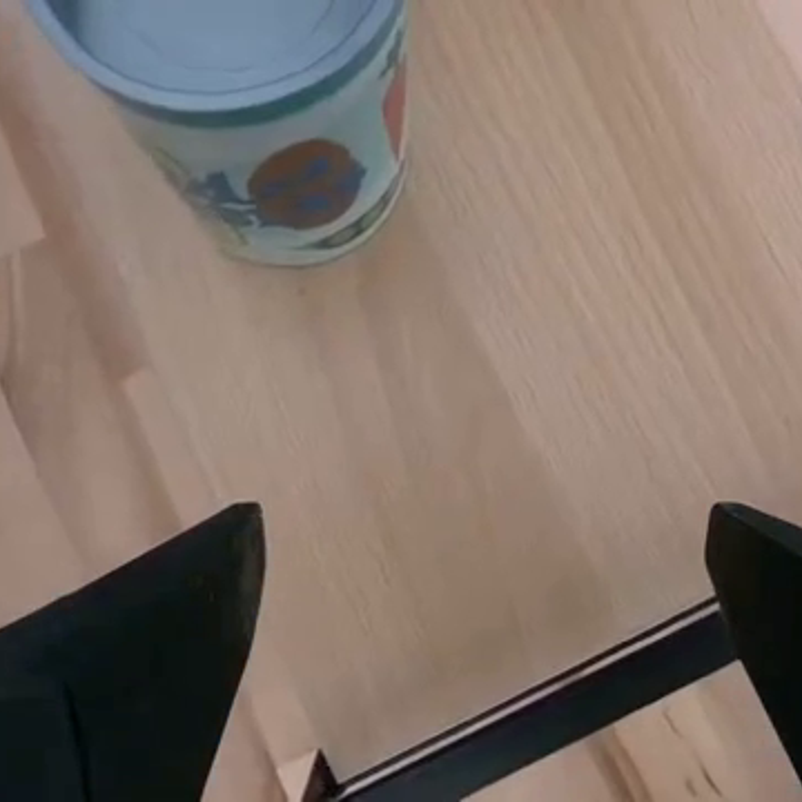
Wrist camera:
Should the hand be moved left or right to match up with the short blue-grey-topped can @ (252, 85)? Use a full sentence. Relative to my fingers, the short blue-grey-topped can @ (252, 85) is on my left.
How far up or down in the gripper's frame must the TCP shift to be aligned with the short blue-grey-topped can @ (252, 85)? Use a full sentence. The TCP, moving up or down in gripper coordinates to center on the short blue-grey-topped can @ (252, 85), needs to go 6.3 cm up.
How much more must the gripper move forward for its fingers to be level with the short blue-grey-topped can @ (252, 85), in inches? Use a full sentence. To be level with the short blue-grey-topped can @ (252, 85), the gripper must still advance 1 inch.
